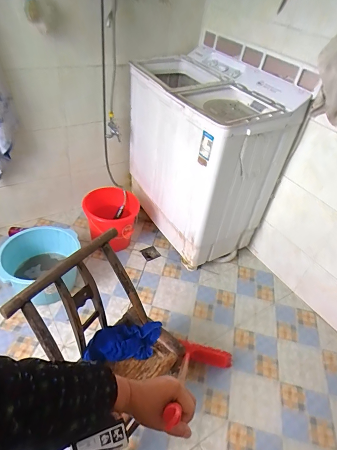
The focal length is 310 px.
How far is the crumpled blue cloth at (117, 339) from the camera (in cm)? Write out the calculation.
Edge pixels: (86, 346), (157, 340)
Actual span ≈ 25.3 cm
Span in the image = √((157 - 86)² + (346 - 340)²) = 71 px
Depth = focal length × actual span / span in the image = 310 × 25.3 / 71 = 110.5 cm
